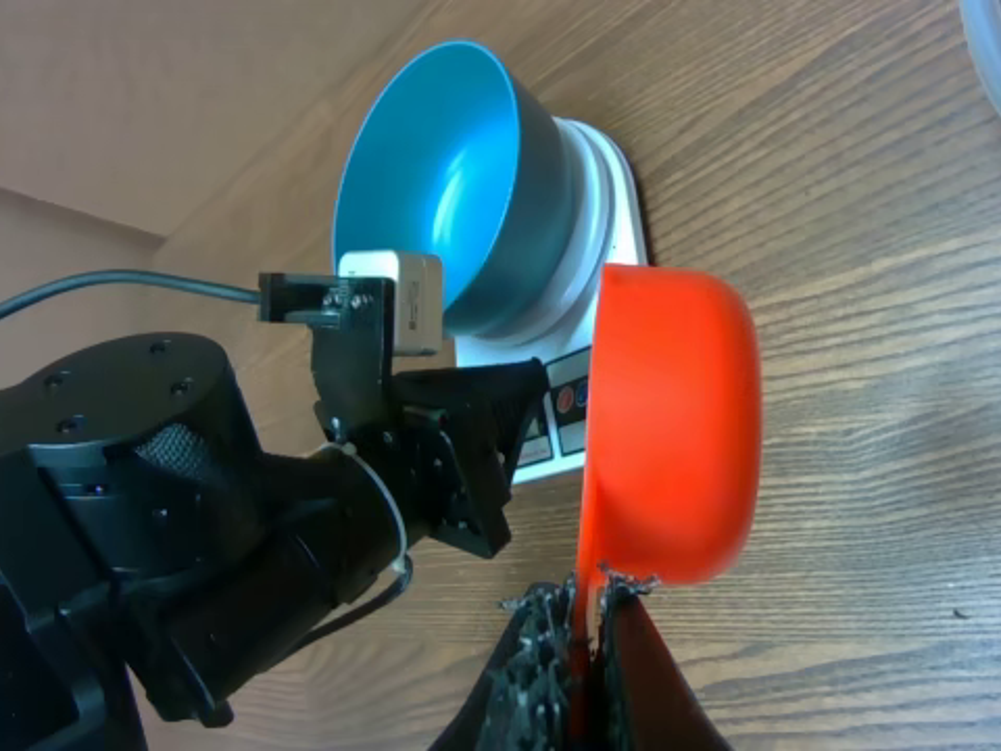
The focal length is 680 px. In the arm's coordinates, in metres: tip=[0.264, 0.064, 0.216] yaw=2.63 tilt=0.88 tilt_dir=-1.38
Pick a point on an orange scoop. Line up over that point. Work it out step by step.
Orange scoop: at (666, 426)
Going straight down, the gripper lands at: (948, 552)
Error right in the picture ≈ 0.009 m (measured in the arm's xy plane; from this camera angle, the point appears left of the landing spot)
Error up in the picture ≈ 0.027 m
Picture right, in the arm's axes = (cos(yaw), sin(yaw)) = (cos(2.63), sin(2.63)) = (-0.872, 0.490)
Picture up, in the arm's axes = (-sin(yaw), cos(yaw)) = (-0.490, -0.872)
Move = error right × picture right + error up × picture up = 0.009 × (-0.872, 0.490) + 0.027 × (-0.490, -0.872) = (-0.021, -0.019) m
Goal = tip + move = (0.264, 0.064) + (-0.021, -0.019) = (0.243, 0.045) m
Length of the move = √((-0.021)² + (-0.019)²) = 0.028 m
Lined up before the move (within 0.02 m)? 0.028 ≥ 0.02, so no
